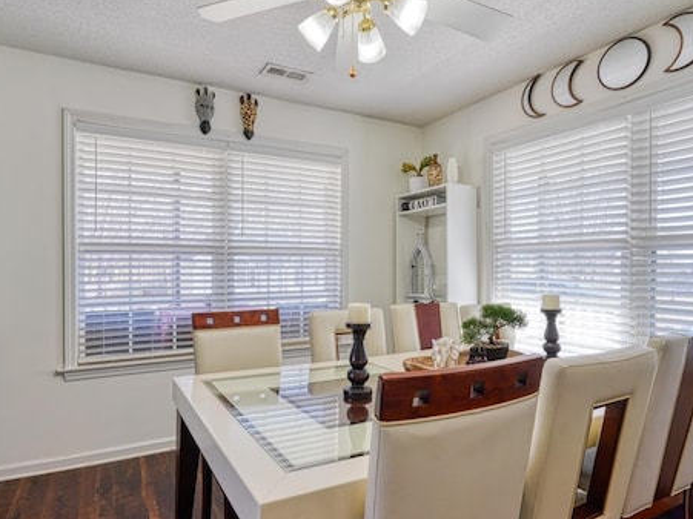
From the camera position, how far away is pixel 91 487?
2518 millimetres

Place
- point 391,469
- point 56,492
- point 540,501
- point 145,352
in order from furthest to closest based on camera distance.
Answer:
point 145,352 → point 56,492 → point 540,501 → point 391,469

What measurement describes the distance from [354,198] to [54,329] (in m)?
2.37

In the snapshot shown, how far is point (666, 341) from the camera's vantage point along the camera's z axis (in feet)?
4.72

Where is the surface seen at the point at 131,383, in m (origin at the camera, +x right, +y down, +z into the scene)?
(-1.44, 0.83, 2.98)

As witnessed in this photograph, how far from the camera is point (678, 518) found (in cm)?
168

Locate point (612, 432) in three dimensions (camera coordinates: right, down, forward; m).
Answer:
(0.79, 0.51, 1.35)

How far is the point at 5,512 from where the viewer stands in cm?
224

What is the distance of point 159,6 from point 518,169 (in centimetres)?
248

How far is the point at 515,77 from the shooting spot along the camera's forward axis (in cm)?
316

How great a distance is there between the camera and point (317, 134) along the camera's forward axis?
3701 millimetres

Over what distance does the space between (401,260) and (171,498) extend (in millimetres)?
2513

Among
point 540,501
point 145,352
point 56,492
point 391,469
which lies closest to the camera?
point 391,469

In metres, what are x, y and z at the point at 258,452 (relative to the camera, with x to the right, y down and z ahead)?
(-0.23, 0.51, 1.19)

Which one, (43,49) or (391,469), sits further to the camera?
(43,49)

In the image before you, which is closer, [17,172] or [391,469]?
[391,469]

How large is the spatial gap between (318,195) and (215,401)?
2.36 metres

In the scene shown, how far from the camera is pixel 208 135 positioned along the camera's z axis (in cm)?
327

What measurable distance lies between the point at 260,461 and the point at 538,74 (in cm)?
304

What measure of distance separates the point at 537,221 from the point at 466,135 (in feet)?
3.24

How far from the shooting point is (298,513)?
95 centimetres

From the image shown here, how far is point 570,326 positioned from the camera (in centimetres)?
291
